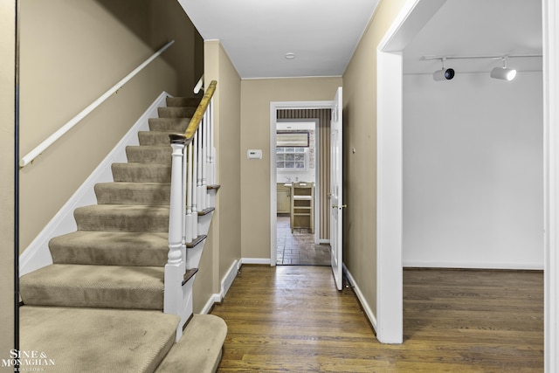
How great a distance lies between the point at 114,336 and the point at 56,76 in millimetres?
1883

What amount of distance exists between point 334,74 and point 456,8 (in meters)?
1.57

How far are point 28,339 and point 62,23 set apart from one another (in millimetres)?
2145

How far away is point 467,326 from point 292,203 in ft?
13.4

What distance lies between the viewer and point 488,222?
138 inches

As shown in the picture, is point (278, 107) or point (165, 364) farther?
point (278, 107)

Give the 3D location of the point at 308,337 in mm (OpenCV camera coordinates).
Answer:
(204, 1055, 2043)

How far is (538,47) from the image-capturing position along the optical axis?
2805mm

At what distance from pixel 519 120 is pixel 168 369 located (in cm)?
427

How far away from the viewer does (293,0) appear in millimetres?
2047

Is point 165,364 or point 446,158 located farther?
point 446,158

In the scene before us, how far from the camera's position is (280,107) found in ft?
12.2

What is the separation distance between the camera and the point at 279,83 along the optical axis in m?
3.68

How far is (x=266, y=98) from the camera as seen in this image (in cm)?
369

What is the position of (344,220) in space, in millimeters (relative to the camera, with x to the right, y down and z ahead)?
(782, 410, 3520)

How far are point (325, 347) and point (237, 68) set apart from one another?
291cm

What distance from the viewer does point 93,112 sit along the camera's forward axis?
2494mm

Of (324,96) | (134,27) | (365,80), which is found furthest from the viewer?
(324,96)

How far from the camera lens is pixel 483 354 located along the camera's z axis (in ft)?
6.11

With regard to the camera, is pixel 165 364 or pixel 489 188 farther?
pixel 489 188

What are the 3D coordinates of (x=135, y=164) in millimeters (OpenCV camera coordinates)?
(-1334, -203, 2717)

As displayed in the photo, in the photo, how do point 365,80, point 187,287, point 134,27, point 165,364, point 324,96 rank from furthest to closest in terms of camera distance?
point 324,96 > point 134,27 > point 365,80 > point 187,287 > point 165,364

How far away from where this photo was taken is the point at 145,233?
2213 millimetres
